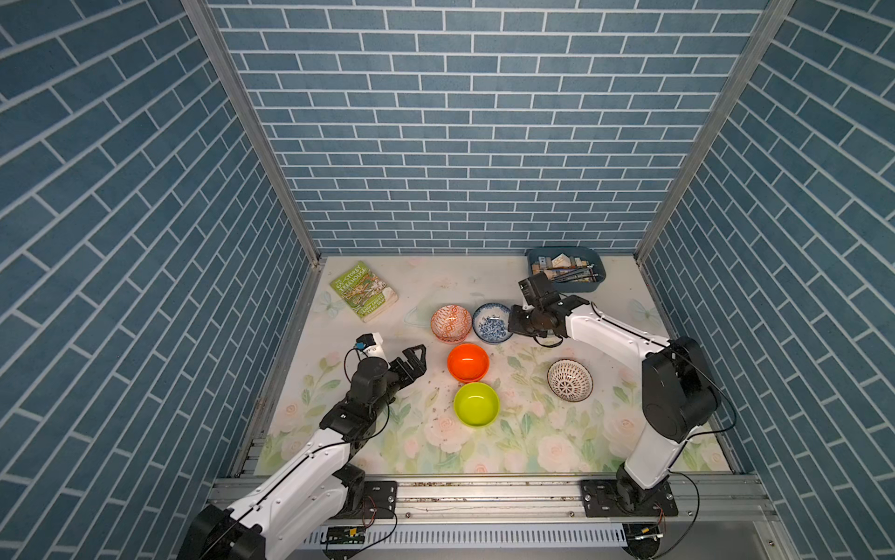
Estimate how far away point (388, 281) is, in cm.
114.6
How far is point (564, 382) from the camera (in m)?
0.92
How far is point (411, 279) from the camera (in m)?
1.17
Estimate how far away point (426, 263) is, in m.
1.21
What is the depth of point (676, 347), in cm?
51.5
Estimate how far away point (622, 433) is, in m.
0.85
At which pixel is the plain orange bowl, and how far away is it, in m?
(467, 363), 0.934 m
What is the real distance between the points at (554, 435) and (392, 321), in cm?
55.7
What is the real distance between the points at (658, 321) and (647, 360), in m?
0.66
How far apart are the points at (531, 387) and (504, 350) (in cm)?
12.7
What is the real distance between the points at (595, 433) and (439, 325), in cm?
49.1
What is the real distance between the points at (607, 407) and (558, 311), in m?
0.39
